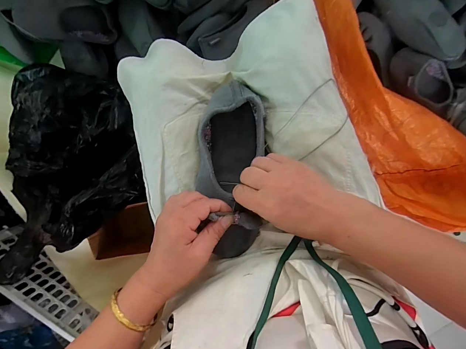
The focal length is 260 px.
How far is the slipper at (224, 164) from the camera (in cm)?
34.6
